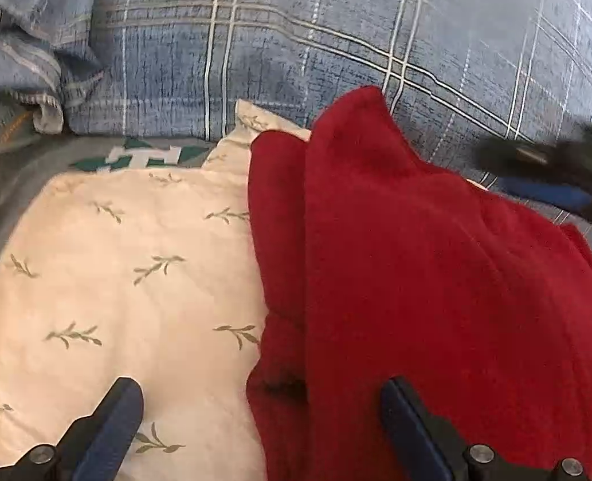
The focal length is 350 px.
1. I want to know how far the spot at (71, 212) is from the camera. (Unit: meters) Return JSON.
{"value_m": 0.165}
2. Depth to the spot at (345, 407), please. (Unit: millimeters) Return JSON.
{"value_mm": 101}
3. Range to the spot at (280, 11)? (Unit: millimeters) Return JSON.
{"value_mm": 238}
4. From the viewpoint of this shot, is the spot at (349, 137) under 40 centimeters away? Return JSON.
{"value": true}
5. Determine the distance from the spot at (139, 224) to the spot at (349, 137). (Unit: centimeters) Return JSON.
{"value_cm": 12.6}
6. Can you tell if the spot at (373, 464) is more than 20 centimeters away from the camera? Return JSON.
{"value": false}
